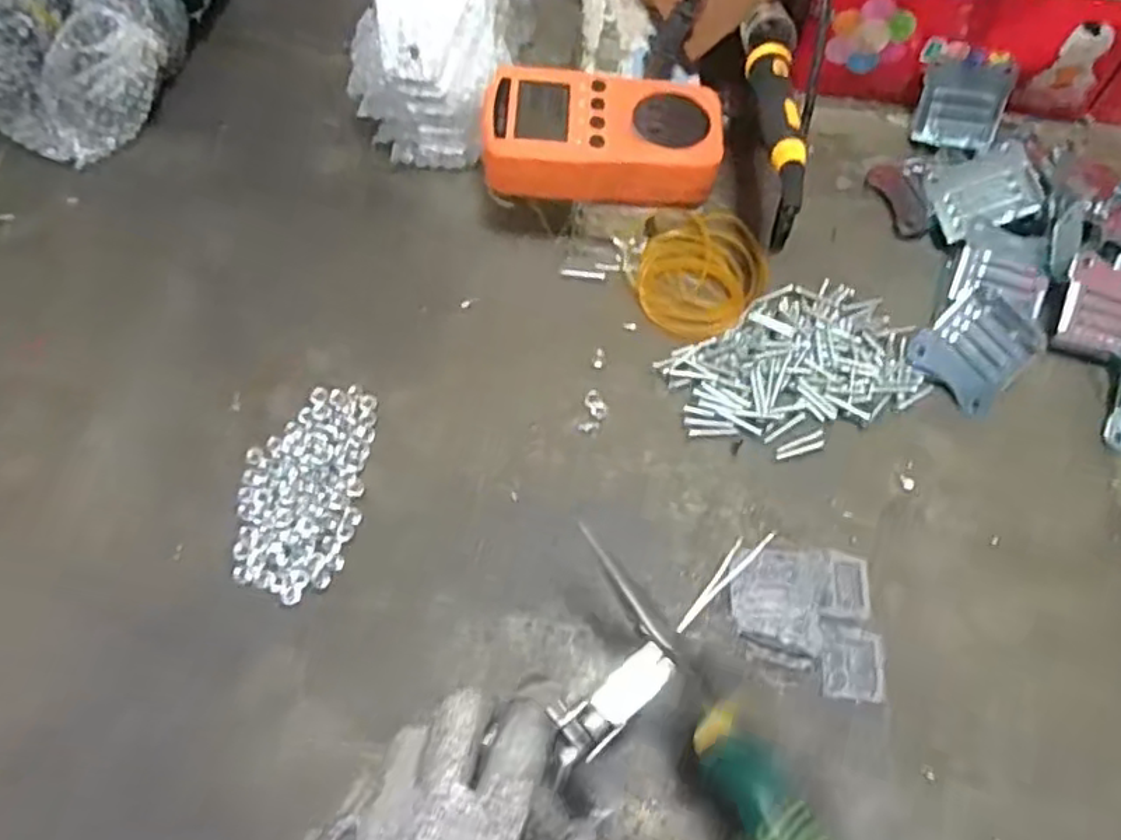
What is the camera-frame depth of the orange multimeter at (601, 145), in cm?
43.1
